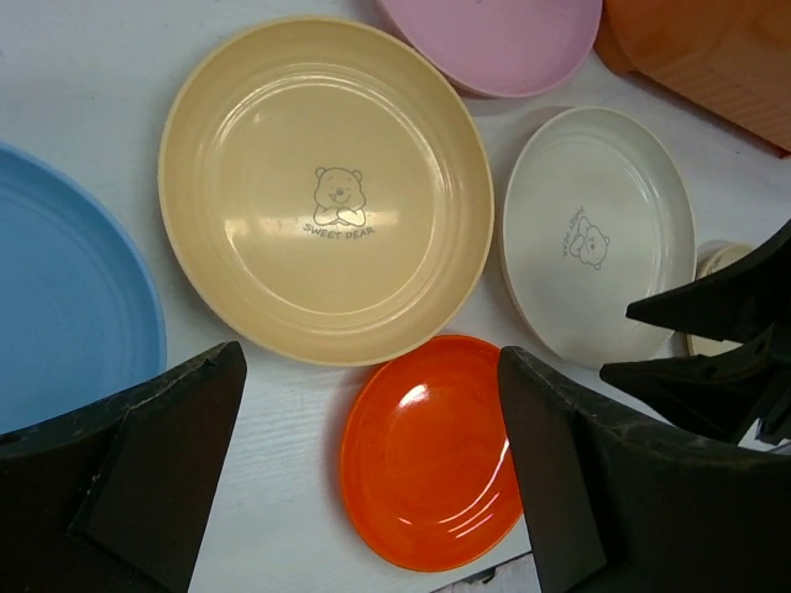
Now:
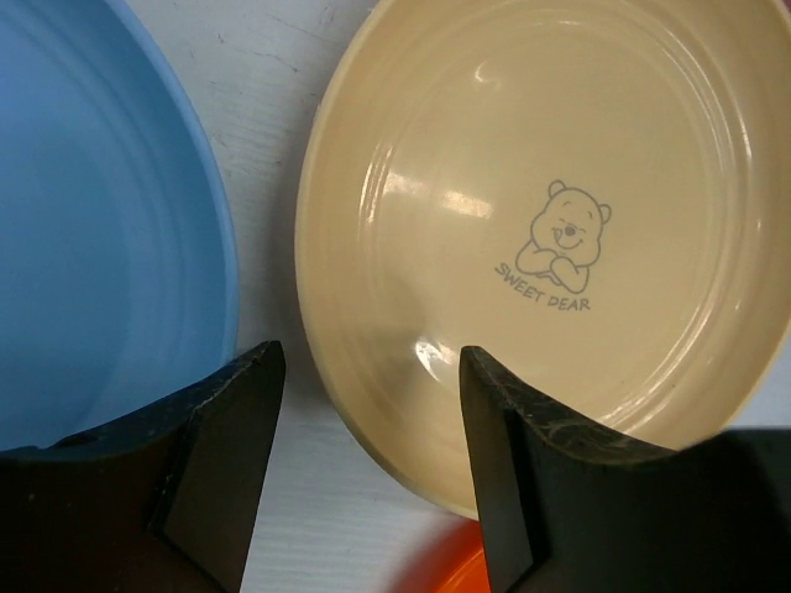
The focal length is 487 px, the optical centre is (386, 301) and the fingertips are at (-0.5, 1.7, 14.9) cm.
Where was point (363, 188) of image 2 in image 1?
[203, 204]
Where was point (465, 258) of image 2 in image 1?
[282, 228]
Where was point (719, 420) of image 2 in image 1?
[475, 271]
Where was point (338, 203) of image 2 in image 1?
[190, 216]
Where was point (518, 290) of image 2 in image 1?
[323, 236]
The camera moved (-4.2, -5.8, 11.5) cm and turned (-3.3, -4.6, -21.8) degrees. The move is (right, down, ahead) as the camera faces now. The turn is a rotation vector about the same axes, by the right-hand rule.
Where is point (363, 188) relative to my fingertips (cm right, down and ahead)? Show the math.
Match in image 1: (203, 204)
Lens distortion: small
Corrected for the turn = (203, 204) rotated by (3.3, 4.6, 21.8) degrees = (296, 124)
Shift in x = 296 - 363 = -67 px
Pixels from centre = 296 - 386 = -90 px
Depth = (focal length · move right - pixels from centre · move ahead) / shift = (487 · (-4.2) - (-90) · 11.5) / (-67) = (-2045.4 - (-1035)) / (-67) = -1010.4 / (-67) = 15.1 cm
Right of the camera = (x - centre x) · depth / focal length = (363 - 386) · 15.1 / 487 = -0.7 cm
Down from the camera = (y - centre y) · depth / focal length = (188 - 301) · 15.1 / 487 = -3.5 cm
From the fingertips = (right, down, depth) - fingertips = (-0.7, -3.5, 15.1) - (-0.5, 1.7, 14.9) = (-0.2, -5.2, 0.2) cm
Would the fingertips close on that exact spot? no
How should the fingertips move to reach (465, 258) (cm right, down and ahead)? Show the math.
Match in image 1: (282, 228)
Lens distortion: small
Corrected for the turn = (282, 228) rotated by (3.3, 4.6, 21.8) degrees = (360, 174)
Shift in x = 360 - 465 = -105 px
Pixels from centre = 360 - 386 = -26 px
Depth = (focal length · move right - pixels from centre · move ahead) / shift = (487 · (-4.2) - (-26) · 11.5) / (-105) = (-2045.4 - (-299)) / (-105) = -1746.4 / (-105) = 16.6 cm
Right of the camera = (x - centre x) · depth / focal length = (465 - 386) · 16.6 / 487 = 2.7 cm
Down from the camera = (y - centre y) · depth / focal length = (258 - 301) · 16.6 / 487 = -1.5 cm
From the fingertips = (right, down, depth) - fingertips = (2.7, -1.5, 16.6) - (-0.5, 1.7, 14.9) = (3.2, -3.2, 1.7) cm
Would the fingertips close on that exact spot? no
